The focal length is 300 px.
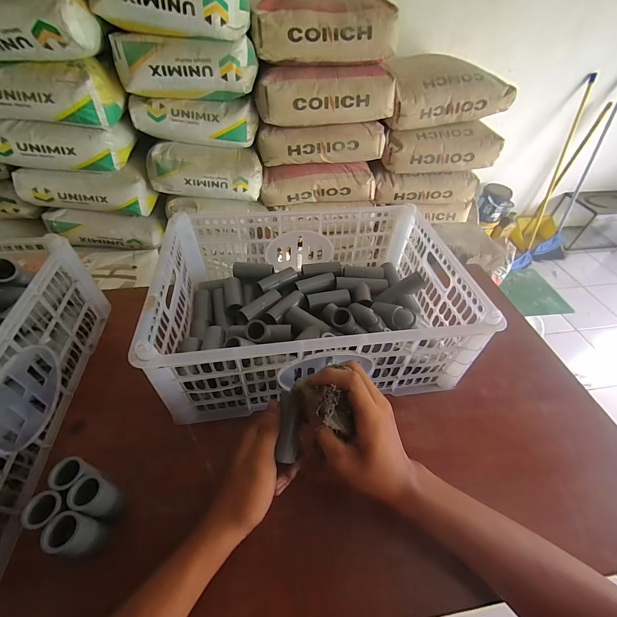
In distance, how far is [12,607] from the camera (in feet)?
0.874

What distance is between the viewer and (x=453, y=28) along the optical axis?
1290mm

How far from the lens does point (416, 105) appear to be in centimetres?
93.8

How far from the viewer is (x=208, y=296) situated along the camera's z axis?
0.508 meters

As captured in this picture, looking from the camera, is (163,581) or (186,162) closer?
(163,581)

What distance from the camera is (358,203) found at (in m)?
1.132

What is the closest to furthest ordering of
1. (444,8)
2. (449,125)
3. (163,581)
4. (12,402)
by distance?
(163,581), (12,402), (449,125), (444,8)

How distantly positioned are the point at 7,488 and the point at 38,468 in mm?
27

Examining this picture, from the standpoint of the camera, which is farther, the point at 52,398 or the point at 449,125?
the point at 449,125

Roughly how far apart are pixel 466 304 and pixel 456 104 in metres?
0.914

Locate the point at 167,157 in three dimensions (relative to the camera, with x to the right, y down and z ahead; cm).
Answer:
(-42.5, -45.3, 89.4)

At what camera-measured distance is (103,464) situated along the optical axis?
0.334m

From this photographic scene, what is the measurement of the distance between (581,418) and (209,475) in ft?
1.651

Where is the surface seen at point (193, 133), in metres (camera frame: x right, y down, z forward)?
(-0.347, -0.525, 0.894)

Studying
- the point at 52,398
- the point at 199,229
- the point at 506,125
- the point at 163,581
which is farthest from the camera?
the point at 506,125

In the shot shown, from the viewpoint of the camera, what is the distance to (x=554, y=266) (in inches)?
73.07

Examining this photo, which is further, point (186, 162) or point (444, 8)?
point (444, 8)

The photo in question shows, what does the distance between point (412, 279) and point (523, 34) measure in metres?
1.629

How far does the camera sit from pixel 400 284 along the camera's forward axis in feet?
1.595

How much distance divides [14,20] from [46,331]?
2.589 feet

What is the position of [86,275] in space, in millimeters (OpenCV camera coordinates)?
(-341, -51, 457)

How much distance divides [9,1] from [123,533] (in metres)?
1.052

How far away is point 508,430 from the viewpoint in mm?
401
